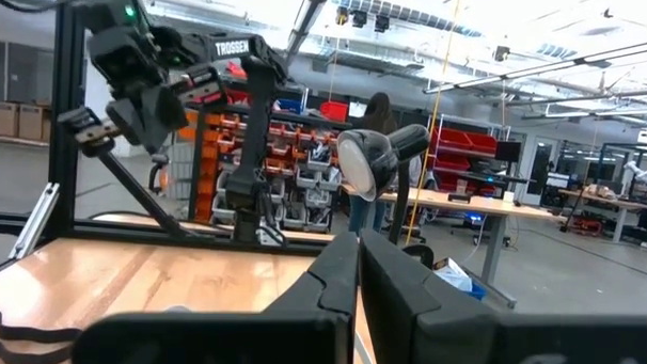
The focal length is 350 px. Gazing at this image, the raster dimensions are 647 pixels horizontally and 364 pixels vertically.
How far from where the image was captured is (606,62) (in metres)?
4.547

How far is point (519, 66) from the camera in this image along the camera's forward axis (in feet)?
16.092

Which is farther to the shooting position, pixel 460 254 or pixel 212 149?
pixel 460 254

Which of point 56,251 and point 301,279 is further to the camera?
point 56,251

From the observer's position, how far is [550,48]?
14.762 feet

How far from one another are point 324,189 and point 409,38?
3.287 m

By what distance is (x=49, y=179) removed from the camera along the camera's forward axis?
63.2 cm

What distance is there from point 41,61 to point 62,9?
5.053 meters

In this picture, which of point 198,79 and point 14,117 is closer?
point 198,79

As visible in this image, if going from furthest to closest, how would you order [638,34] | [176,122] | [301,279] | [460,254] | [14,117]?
[14,117]
[638,34]
[460,254]
[176,122]
[301,279]

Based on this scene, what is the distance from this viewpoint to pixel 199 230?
2.494 feet

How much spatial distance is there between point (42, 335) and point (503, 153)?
449.0 centimetres

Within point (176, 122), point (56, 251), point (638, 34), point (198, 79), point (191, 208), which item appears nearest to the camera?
point (176, 122)

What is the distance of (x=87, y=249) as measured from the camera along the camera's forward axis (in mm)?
619

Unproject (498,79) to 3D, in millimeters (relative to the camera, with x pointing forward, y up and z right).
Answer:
(5059, 1508, 2568)

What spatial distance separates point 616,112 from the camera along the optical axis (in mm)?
4986

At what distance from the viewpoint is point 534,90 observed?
517.3 cm

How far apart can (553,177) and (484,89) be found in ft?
5.399

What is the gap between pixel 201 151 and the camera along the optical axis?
243.7cm

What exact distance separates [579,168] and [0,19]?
7.928 meters

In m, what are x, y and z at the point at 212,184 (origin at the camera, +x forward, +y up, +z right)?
(2.457, -0.016, -0.788)

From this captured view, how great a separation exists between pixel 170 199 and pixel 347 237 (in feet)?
9.718

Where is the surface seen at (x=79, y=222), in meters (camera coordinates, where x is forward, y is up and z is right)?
(0.696, -0.083, -0.498)
